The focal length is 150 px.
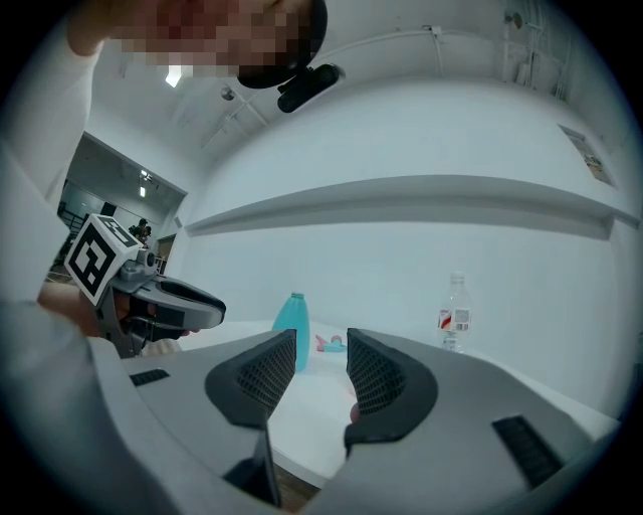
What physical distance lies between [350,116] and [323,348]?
59.39 inches

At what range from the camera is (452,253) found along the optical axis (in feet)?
1.812

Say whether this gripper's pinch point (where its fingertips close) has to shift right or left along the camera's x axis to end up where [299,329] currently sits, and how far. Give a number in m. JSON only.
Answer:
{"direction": "left", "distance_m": 0.029}

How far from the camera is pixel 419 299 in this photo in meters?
0.572

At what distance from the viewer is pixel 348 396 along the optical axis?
0.574 feet

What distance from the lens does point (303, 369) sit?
0.799 feet

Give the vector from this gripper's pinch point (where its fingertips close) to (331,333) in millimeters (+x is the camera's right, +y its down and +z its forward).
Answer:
(50, 250, 450)

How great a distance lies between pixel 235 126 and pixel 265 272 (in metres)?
2.812

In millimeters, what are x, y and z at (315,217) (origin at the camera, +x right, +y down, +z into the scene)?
(-27, -253, 991)

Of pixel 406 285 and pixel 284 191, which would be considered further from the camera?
pixel 284 191

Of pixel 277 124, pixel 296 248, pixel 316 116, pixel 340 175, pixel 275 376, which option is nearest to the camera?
pixel 275 376

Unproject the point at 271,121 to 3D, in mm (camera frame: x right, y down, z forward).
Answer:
(-741, -2067, 1826)

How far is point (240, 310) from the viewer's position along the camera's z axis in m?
1.079

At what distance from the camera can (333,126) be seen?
1011mm

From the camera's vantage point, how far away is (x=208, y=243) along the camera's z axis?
1767 mm

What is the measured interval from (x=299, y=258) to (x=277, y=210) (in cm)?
50.2

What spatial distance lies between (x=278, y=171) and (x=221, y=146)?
2666 millimetres

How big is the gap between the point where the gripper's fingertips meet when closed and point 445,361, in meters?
0.087

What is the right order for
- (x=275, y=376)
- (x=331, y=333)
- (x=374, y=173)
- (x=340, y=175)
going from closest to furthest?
(x=275, y=376), (x=331, y=333), (x=374, y=173), (x=340, y=175)

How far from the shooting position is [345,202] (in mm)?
907

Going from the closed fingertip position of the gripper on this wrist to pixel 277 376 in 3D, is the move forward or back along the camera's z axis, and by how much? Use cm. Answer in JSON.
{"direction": "back", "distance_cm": 2.9}

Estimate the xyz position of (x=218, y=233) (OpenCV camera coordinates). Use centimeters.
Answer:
(-126.4, -27.4, 168.2)

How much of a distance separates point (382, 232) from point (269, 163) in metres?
1.217

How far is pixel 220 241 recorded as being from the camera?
1584 millimetres

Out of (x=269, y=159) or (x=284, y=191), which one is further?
(x=269, y=159)

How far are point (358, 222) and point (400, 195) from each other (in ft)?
0.908

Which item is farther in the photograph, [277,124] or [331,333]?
[277,124]
